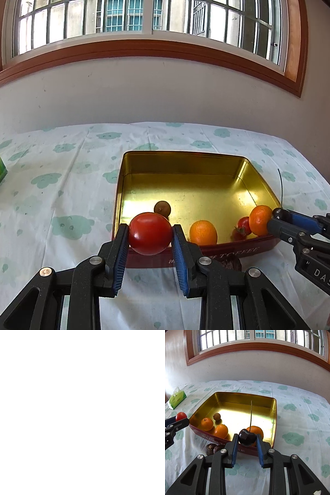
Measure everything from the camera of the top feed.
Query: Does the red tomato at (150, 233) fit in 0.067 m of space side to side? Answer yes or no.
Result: yes
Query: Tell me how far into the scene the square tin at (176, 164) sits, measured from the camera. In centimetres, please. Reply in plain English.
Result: In camera coordinates, the square tin at (176, 164) has a depth of 30.0 cm.
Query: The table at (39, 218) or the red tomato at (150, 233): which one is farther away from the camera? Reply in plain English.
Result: Between the table at (39, 218) and the red tomato at (150, 233), the one lying at greater depth is the table.
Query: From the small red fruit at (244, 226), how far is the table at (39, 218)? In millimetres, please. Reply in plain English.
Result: The real-world distance between the small red fruit at (244, 226) and the table at (39, 218) is approximately 305 mm.
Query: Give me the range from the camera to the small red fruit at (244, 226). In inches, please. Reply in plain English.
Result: In camera coordinates, the small red fruit at (244, 226) has a depth of 8.0 in.
